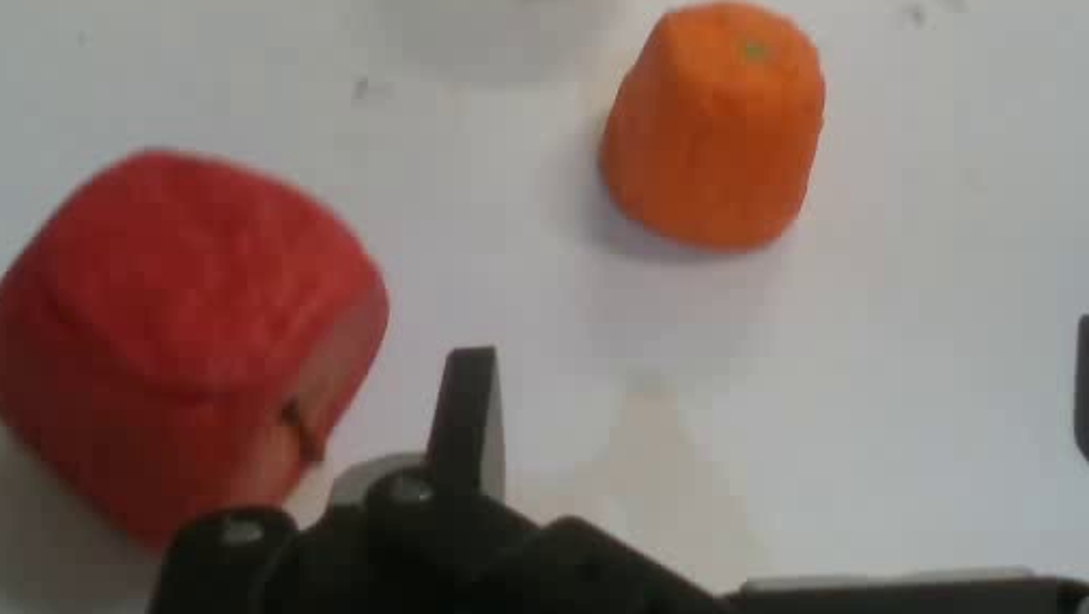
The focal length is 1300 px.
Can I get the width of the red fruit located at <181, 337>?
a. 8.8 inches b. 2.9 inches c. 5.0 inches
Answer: b
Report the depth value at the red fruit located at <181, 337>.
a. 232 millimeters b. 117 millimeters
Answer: a
